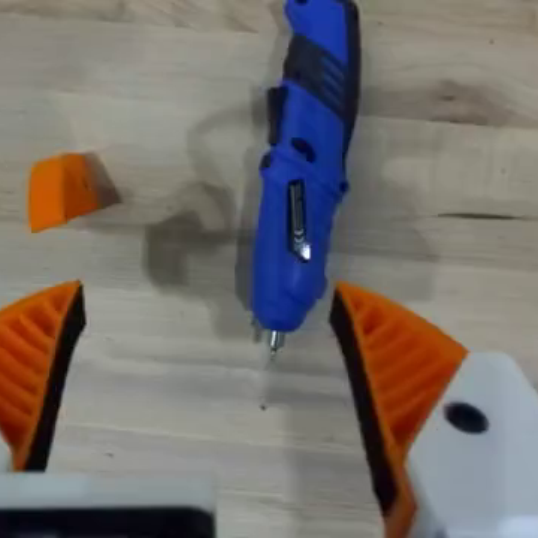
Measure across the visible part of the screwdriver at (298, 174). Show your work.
True size ≈ 5.4 cm
Opposite edges: (259, 170), (346, 179)
Apparent size = √((346 - 259)² + (179 - 170)²) = 87 px
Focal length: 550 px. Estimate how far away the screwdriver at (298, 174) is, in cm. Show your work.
Distance from the camera = focal length × true size / apparent size = 550 × 5.4 / 87 = 34.1 cm
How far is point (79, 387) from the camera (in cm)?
40.4
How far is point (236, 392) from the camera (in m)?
0.399
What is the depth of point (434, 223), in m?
0.370
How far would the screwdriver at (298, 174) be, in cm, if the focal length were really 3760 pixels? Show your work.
Distance from the camera = focal length × true size / apparent size = 3760 × 5.4 / 87 = 233.4 cm
